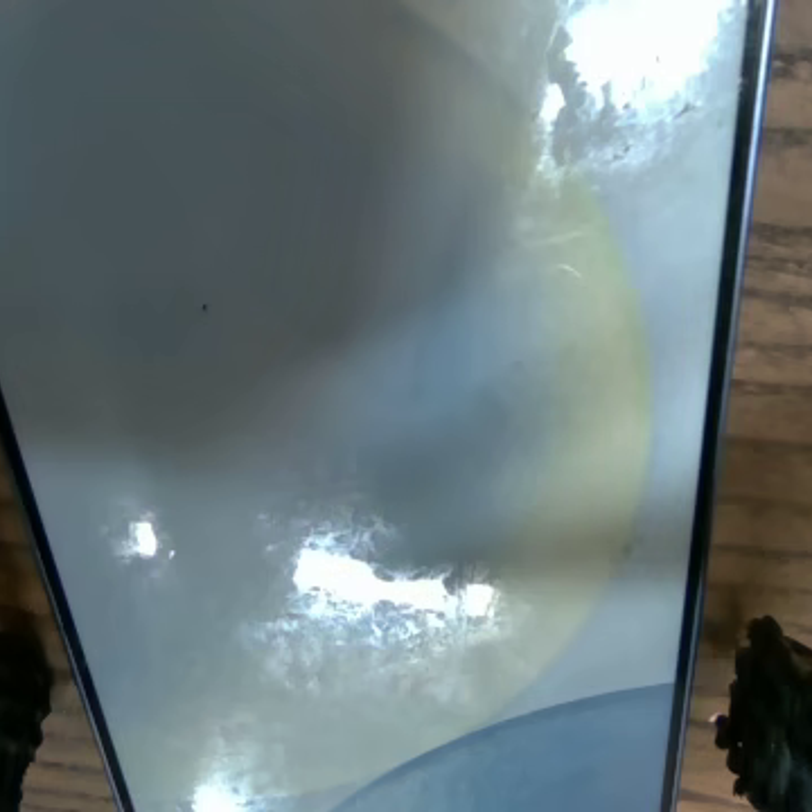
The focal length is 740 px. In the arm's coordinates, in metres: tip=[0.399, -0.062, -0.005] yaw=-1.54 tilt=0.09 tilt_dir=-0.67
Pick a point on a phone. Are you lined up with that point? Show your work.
Phone: at (339, 228)
Going straight down, the gripper lands at: (387, 658)
Offset right in the picture ≈ -0.004 m
Offset up in the picture ≈ 0.056 m
Picture right, in the arm's axes = (cos(yaw), sin(yaw)) = (cos(-1.54), sin(-1.54)) = (0.031, -1.000)
Picture up, in the arm's axes = (-sin(yaw), cos(yaw)) = (1.000, 0.031)
Move = offset right × picture right + offset up × picture up = -0.004 × (0.031, -1.000) + 0.056 × (1.000, 0.031) = (0.056, 0.006) m
Goal = tip + move = (0.399, -0.062) + (0.056, 0.006) = (0.455, -0.056) m
Distance to move = √(0.056² + 0.006²) = 0.056 m
Lined up (within 0.02 m)? 0.056 ≥ 0.02, so no
